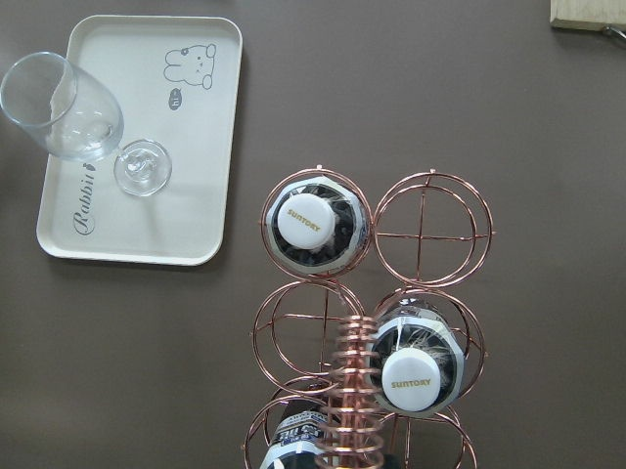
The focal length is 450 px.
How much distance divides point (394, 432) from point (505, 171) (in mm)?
316

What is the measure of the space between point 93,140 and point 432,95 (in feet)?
1.230

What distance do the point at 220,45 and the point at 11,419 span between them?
1.649 ft

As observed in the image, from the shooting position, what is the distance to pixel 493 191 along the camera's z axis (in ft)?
1.710

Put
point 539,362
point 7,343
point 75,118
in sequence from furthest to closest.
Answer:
point 7,343
point 539,362
point 75,118

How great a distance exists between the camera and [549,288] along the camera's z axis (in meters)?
0.501

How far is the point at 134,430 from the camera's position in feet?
1.645

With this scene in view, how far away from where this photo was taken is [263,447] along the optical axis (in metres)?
0.491

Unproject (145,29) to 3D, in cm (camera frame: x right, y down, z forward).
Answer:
(-21.4, -26.4, 57.7)

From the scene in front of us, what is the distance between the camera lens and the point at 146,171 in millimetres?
543

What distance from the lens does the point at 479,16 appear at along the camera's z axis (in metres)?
0.555

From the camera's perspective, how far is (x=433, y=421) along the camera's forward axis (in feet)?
1.594

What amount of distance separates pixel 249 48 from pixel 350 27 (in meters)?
0.127

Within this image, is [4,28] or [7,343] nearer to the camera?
[7,343]

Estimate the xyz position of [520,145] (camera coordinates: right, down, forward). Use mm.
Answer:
(241, -107, 528)

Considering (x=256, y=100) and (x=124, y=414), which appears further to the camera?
(x=256, y=100)

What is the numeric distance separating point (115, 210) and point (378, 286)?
321 mm

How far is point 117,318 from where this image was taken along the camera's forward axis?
522 millimetres

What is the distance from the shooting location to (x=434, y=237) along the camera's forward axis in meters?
0.507

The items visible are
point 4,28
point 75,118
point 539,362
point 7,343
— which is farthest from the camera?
point 4,28

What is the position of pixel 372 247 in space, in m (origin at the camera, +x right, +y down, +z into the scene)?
(0.067, 0.012, 0.520)

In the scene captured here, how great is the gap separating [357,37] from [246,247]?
291 mm
